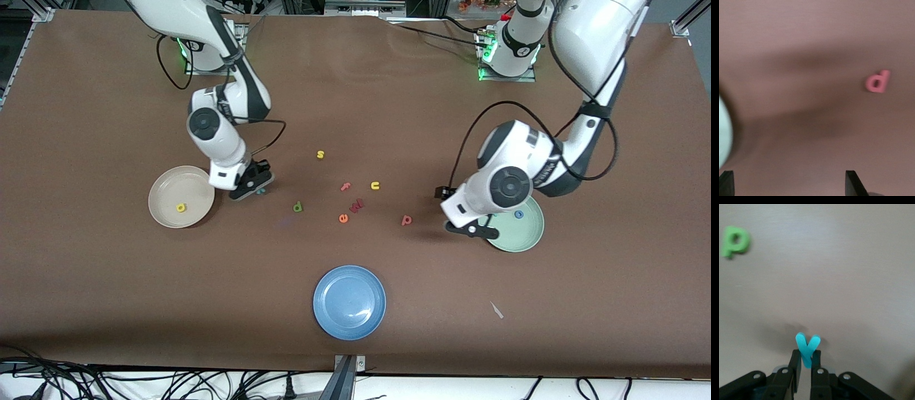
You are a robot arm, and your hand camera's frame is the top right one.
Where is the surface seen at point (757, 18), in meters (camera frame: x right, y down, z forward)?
(-0.074, -0.098, 0.228)

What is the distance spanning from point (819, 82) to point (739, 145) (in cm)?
15.7

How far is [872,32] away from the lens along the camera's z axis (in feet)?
0.817

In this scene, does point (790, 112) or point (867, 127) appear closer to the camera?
point (790, 112)

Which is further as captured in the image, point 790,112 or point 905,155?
point 905,155

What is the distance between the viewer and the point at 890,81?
274 millimetres

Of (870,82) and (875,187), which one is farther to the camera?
(875,187)

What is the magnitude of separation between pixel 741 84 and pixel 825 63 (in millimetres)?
118

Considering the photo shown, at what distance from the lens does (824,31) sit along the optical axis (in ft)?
0.795

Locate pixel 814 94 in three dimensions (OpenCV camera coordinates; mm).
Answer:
(-5, -5, 268)

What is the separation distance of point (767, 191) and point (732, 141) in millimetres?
112

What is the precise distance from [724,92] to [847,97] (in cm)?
17.4

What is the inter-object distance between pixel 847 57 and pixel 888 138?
5.77 inches

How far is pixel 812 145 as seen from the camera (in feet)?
0.970

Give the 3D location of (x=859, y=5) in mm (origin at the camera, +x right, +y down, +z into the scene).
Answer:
(51, -113, 236)

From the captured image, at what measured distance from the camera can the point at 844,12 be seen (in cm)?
23.7

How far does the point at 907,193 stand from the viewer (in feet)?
1.139

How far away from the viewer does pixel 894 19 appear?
0.809ft

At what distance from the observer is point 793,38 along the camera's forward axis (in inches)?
9.48

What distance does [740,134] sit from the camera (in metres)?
0.277

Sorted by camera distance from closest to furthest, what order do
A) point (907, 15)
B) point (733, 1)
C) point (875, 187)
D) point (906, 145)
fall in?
point (733, 1)
point (907, 15)
point (906, 145)
point (875, 187)

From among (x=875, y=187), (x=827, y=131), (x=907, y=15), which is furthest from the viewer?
(x=875, y=187)

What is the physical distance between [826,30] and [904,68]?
12.0 cm
